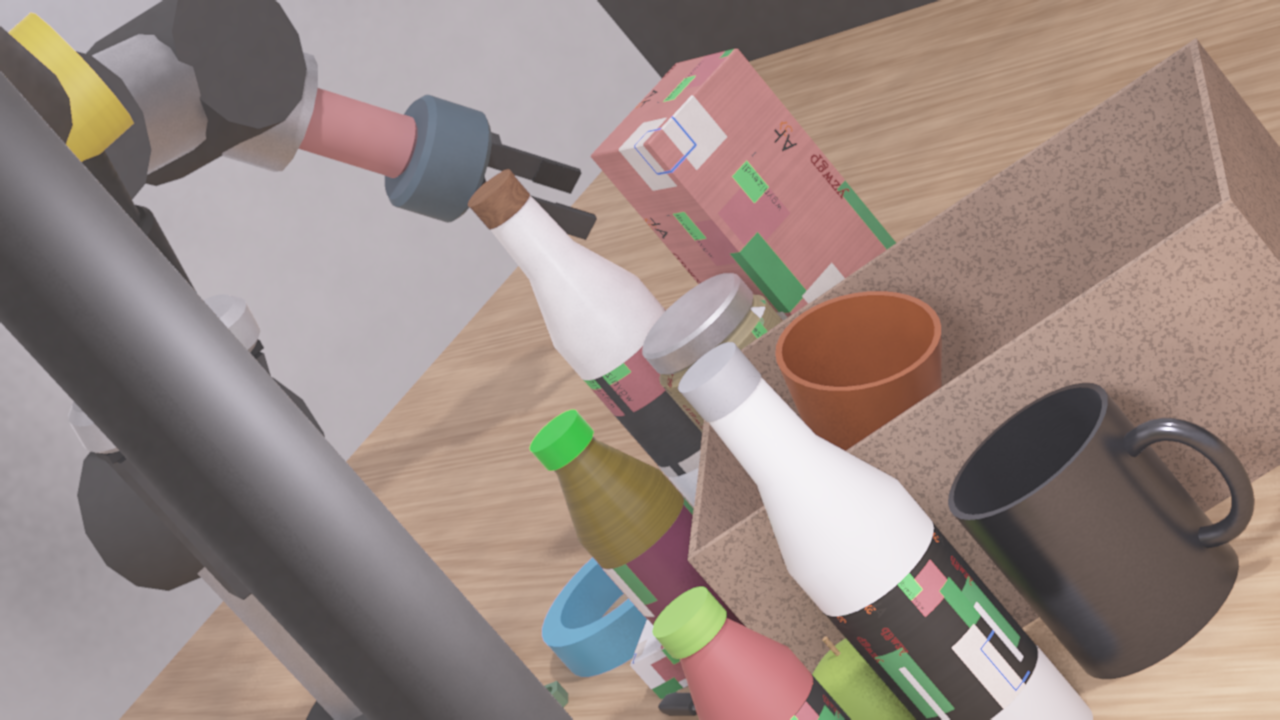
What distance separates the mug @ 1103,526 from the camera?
Around 1.49 m.
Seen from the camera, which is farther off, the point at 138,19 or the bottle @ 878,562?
My answer is the point at 138,19.
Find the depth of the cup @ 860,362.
Close to 1.70 m.
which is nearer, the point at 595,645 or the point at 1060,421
Should be the point at 1060,421.
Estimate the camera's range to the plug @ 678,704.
Its depth is about 1.80 m.
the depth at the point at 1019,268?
Around 1.76 m.
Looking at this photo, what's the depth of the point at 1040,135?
It's roughly 2.12 m from the lens.
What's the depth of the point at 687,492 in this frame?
I'd say 1.97 m.
